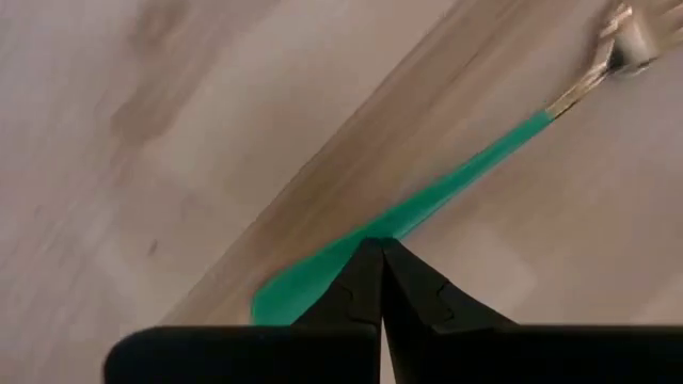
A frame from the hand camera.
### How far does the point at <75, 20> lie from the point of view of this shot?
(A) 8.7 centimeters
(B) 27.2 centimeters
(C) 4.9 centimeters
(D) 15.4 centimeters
A

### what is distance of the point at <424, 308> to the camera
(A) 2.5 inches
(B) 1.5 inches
A

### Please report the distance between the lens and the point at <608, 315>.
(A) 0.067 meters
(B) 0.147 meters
B

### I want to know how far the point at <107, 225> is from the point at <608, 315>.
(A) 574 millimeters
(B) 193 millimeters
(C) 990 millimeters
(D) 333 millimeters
B

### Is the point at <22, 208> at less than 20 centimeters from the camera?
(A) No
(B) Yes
B

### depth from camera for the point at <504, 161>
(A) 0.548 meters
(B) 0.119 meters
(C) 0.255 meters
B

